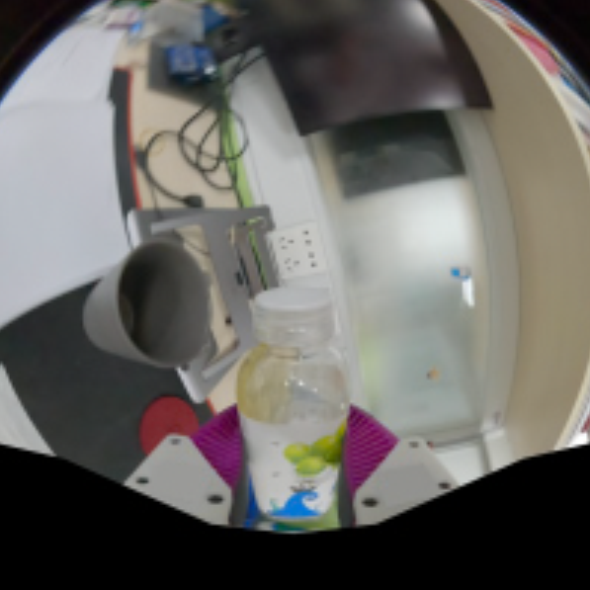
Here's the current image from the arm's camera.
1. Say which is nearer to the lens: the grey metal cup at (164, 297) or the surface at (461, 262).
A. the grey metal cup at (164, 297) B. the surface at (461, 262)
A
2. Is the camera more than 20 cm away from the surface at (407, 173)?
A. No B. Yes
B
